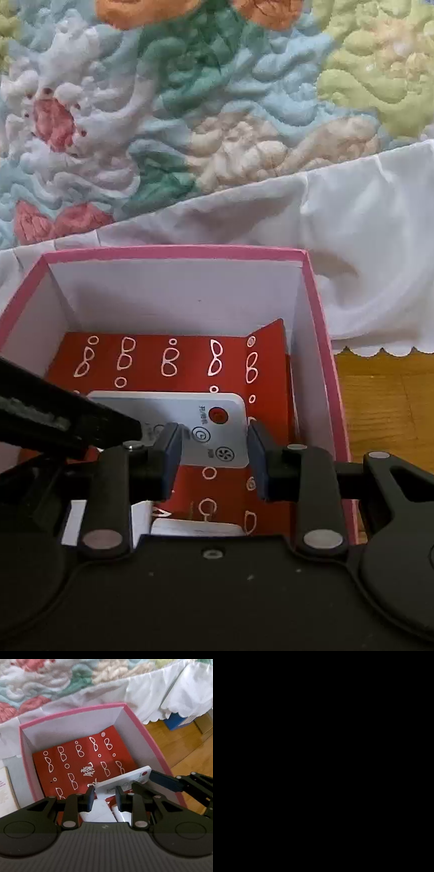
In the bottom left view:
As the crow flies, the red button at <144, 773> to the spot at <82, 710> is 0.14 meters.
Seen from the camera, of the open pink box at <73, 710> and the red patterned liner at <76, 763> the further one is the red patterned liner.
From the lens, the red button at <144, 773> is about 0.17 meters away.
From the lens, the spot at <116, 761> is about 0.27 meters away.
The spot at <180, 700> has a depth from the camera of 0.28 meters.
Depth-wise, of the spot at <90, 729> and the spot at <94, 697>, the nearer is the spot at <94, 697>.
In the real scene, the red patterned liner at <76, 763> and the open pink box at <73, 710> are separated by 0.11 meters, point to point.
